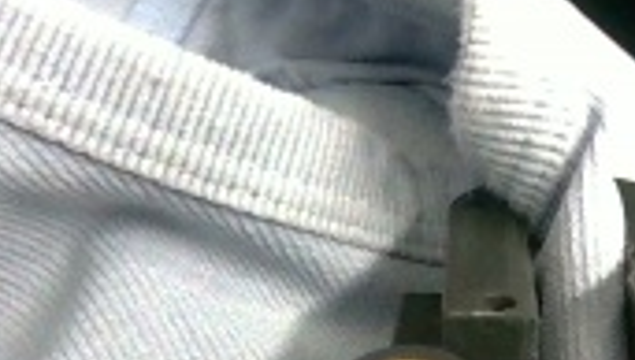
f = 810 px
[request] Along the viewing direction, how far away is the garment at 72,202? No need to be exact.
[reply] approximately 11 centimetres
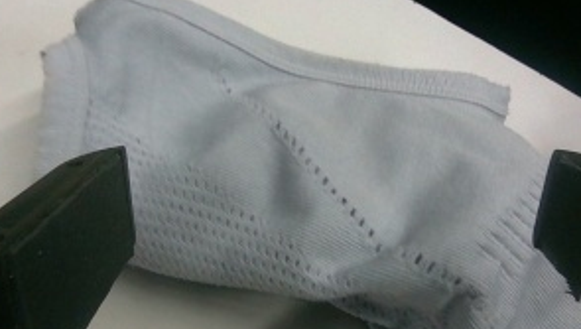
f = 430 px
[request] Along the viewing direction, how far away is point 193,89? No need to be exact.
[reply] approximately 16 centimetres
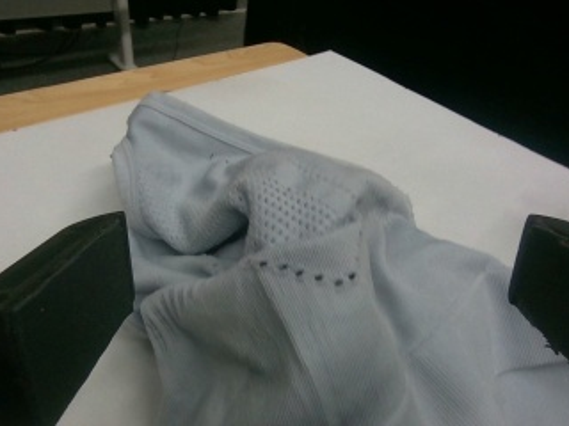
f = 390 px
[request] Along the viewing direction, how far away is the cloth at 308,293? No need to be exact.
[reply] approximately 12 centimetres
